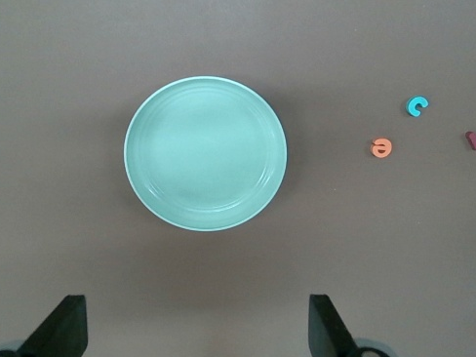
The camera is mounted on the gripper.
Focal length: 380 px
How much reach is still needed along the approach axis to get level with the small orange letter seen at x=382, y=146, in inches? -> Roughly 12.9in.
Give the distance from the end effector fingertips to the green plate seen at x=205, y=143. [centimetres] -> Looks like 32.4cm.
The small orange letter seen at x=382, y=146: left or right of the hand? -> From what I can see, right.
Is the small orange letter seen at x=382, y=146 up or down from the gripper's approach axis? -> The gripper should go up.
